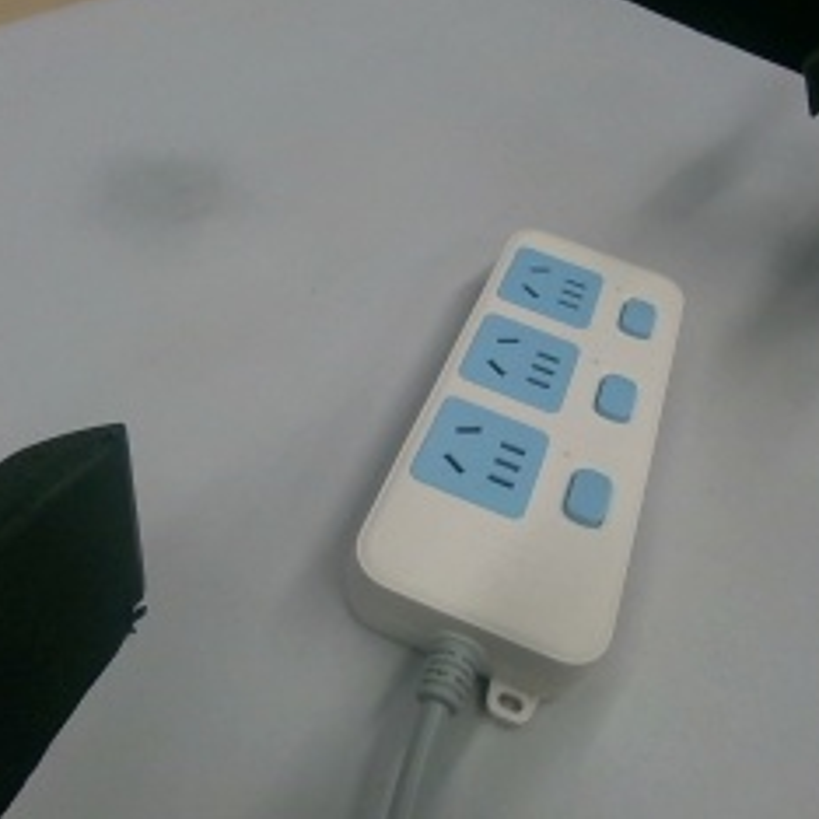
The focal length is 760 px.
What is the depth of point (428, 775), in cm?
19.3
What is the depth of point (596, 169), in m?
0.387
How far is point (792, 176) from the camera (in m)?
0.415
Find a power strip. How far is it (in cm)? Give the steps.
Position in the image: (509, 453)
Edges: (422, 417), (635, 524)
Apparent size = sqrt((635 - 422)**2 + (524 - 417)**2) = 238 px
Actual size ~ 6.9 cm
Distance = focal length * actual size / apparent size = 760 * 6.9 / 238 = 22.0 cm
